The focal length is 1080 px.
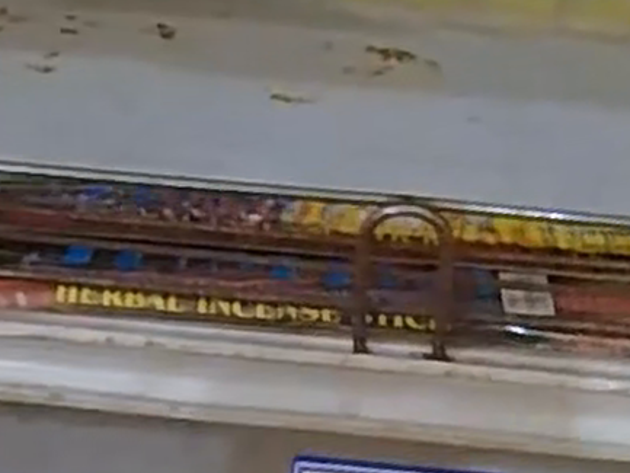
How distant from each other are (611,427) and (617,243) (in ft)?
0.21

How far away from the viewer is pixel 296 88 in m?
0.49

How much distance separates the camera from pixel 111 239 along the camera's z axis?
0.38 m

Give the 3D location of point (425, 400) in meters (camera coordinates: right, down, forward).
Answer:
(0.036, 0.053, 0.351)

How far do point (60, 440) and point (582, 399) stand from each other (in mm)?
406

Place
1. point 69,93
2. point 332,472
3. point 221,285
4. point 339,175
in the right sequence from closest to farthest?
point 332,472
point 221,285
point 339,175
point 69,93

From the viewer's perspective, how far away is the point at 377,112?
465 millimetres

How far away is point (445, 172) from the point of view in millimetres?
429

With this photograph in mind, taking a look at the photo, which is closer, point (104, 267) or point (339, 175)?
point (104, 267)

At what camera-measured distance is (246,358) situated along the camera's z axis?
353 mm

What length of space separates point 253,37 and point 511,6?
0.13m

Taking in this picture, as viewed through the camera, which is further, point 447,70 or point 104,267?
point 447,70

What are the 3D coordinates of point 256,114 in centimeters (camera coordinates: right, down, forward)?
(-2.5, -5.2, 46.3)

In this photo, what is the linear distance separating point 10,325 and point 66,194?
56mm

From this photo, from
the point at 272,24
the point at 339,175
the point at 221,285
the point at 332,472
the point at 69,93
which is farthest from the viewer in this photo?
the point at 272,24

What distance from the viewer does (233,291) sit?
35.3 cm

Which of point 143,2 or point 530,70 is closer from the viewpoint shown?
point 530,70

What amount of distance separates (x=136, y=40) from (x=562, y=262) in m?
0.26

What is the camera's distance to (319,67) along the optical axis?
1.665ft

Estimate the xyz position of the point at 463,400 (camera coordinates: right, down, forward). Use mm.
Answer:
(48, 53, 349)

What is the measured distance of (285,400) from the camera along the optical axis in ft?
1.17

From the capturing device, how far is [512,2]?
0.55m

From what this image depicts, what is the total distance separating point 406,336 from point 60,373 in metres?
0.11
